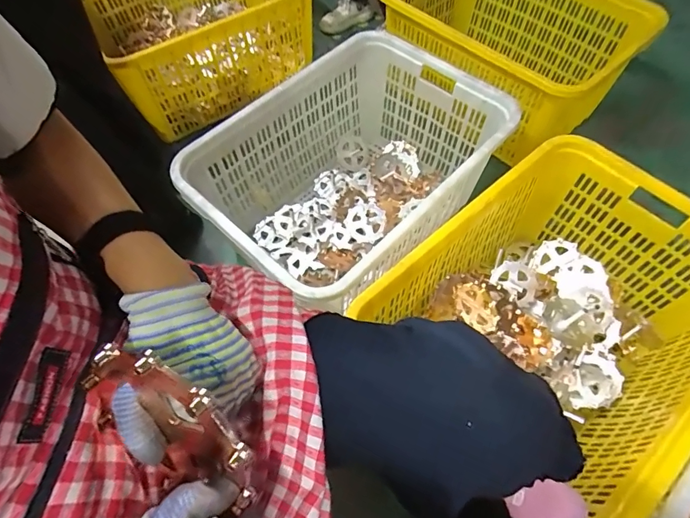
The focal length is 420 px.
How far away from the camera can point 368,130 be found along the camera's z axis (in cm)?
152.4

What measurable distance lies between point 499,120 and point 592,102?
0.373 m

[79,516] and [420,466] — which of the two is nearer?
[79,516]

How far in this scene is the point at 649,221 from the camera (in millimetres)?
999

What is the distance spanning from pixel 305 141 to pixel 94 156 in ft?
3.461

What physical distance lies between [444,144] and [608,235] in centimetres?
55.6

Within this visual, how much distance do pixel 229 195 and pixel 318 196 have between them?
317mm

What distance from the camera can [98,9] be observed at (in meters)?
1.612

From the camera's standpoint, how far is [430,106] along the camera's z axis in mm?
1338

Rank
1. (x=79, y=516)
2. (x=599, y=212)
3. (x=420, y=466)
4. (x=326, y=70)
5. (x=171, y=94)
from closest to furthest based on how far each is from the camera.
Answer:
(x=79, y=516), (x=420, y=466), (x=599, y=212), (x=326, y=70), (x=171, y=94)

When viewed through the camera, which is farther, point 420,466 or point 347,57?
point 347,57

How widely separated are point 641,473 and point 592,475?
0.148 metres

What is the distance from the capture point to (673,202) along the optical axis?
0.941 m

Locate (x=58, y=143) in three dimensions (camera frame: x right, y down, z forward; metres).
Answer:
(-0.232, -0.094, 0.338)

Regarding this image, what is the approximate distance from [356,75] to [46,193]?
1.238 m

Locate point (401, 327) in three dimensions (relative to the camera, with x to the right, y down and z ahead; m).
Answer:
(0.050, 0.059, 0.363)

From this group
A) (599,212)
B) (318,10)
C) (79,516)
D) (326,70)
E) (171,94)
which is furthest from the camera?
(318,10)

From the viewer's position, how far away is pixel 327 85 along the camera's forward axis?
131.1 centimetres

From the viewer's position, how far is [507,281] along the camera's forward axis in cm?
107.0

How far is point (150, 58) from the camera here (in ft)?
4.398

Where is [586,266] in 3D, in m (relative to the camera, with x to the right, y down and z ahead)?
(0.677, 0.020, 1.165)

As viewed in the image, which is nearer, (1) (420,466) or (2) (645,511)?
(1) (420,466)

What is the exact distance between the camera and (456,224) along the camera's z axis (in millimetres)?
913
